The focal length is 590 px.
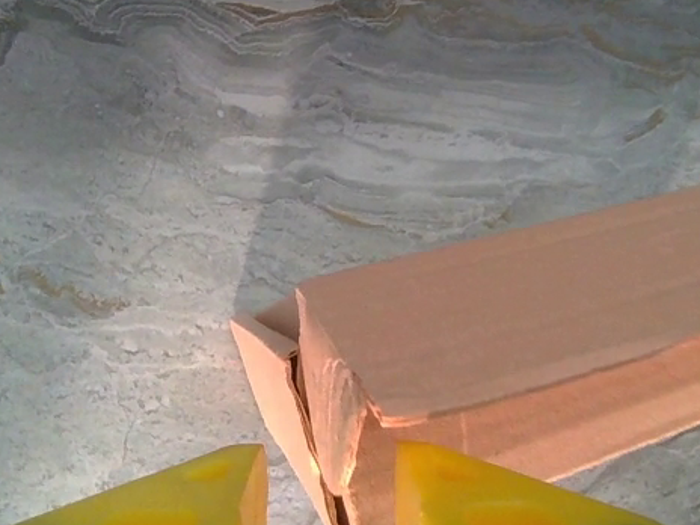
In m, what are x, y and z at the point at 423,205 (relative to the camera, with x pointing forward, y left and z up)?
(0.226, -0.027, 0.021)

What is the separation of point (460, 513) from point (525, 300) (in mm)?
49

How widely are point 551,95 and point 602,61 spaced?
3.0cm

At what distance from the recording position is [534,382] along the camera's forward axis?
0.091 m

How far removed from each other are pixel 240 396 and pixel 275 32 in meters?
0.130

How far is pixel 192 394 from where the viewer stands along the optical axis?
201 millimetres

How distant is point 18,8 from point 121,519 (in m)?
0.184

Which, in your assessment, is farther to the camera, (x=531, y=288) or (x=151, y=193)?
(x=151, y=193)

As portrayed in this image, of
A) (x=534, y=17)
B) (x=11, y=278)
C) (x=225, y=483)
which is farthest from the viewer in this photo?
(x=534, y=17)

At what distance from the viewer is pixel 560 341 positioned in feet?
0.323

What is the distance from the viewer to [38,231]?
7.40 inches

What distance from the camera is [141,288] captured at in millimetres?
197

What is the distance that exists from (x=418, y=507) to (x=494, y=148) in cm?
18.5

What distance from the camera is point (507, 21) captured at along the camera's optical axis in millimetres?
237

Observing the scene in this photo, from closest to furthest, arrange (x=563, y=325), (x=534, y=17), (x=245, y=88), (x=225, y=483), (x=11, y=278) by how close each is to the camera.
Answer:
(x=225, y=483) < (x=563, y=325) < (x=11, y=278) < (x=245, y=88) < (x=534, y=17)

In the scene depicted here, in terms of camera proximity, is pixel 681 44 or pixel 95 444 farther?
pixel 681 44

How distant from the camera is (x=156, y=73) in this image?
0.653ft

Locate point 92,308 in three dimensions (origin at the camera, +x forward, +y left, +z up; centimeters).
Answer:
(19.2, 8.6, -1.5)

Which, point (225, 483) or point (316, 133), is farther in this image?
point (316, 133)

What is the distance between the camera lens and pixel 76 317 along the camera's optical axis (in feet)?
0.626

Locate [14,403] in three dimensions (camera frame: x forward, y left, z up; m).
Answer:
(0.185, 0.108, -0.046)

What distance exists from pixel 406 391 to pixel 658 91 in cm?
22.7

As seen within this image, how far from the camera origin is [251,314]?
0.677 feet
